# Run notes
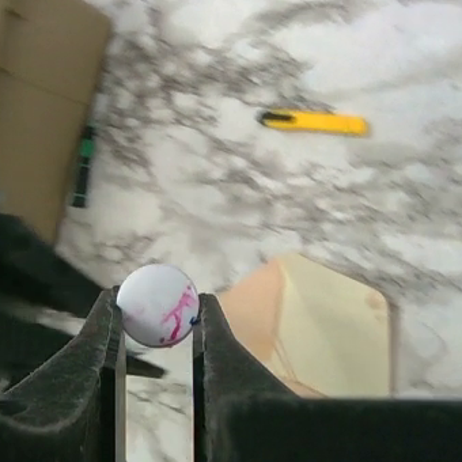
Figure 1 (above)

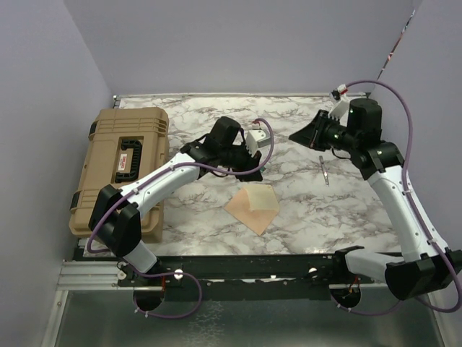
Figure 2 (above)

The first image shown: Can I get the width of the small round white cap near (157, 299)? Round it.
Approximately 2 centimeters
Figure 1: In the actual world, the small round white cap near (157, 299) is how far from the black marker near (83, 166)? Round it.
Approximately 52 centimeters
